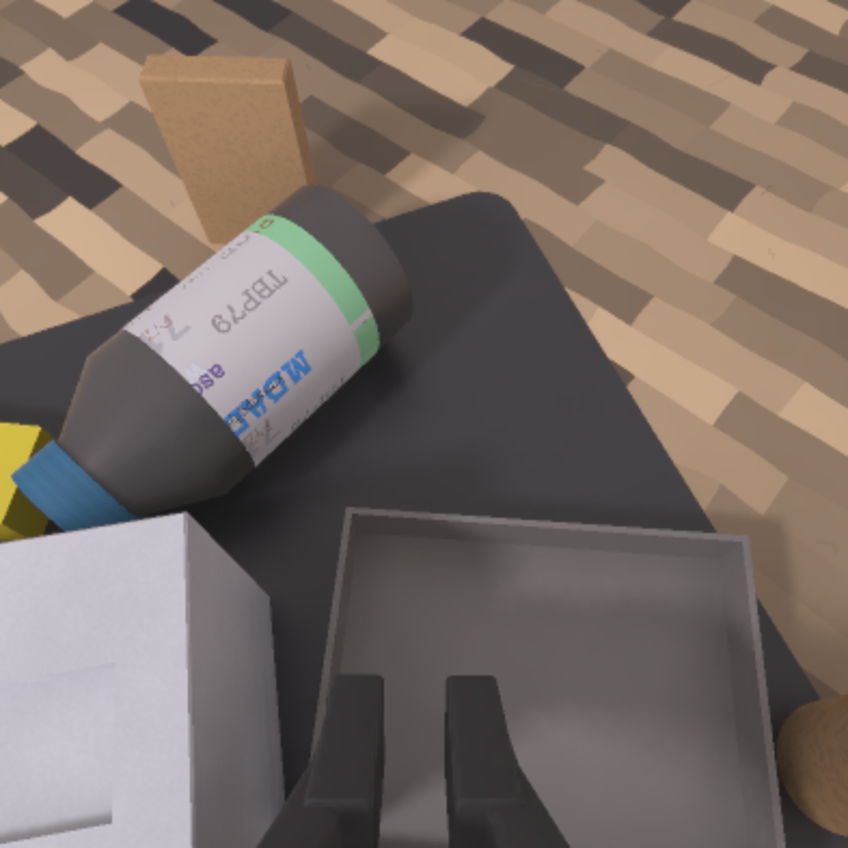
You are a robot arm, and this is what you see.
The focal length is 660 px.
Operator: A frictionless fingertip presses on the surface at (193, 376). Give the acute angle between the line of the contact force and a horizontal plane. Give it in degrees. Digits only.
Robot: 63
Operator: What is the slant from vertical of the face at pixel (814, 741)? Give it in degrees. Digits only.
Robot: 1
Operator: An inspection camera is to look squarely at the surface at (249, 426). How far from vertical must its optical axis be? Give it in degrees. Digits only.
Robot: 71
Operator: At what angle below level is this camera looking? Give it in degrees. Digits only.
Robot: 61
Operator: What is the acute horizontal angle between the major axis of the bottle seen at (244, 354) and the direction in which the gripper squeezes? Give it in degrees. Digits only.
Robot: 49
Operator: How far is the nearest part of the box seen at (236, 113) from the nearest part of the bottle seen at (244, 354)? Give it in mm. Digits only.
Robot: 12
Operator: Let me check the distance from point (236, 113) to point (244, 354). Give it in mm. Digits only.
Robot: 78
